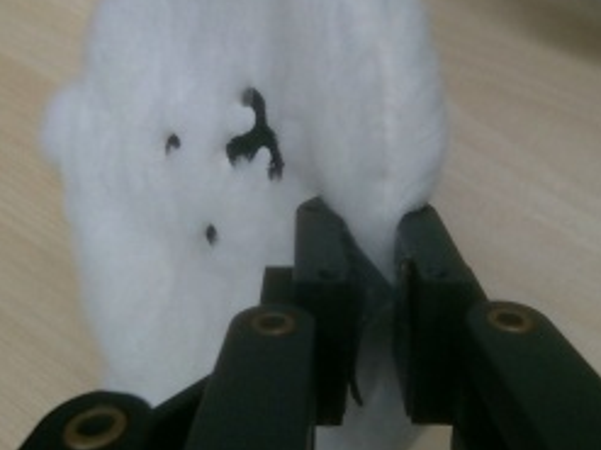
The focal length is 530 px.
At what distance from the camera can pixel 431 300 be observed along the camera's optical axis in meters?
0.073

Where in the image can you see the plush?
[261,66]

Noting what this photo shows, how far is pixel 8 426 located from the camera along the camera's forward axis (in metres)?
0.187

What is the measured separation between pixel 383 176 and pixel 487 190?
0.293ft

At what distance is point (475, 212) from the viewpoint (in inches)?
6.51

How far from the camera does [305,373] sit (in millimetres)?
61

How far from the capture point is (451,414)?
7.7 centimetres

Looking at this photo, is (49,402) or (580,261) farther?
(49,402)

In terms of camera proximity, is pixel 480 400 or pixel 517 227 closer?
pixel 480 400

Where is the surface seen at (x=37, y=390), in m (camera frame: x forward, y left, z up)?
(0.186, 0.090, -0.057)

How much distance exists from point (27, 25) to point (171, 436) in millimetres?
198

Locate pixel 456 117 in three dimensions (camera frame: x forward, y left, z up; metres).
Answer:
(0.170, -0.051, 0.035)

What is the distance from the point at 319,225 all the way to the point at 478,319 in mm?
32

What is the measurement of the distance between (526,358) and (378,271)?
0.032 m

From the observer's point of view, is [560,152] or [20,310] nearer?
[560,152]

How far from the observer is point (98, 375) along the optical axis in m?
0.183

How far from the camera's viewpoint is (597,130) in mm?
161

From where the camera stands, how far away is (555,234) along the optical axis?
6.30 inches
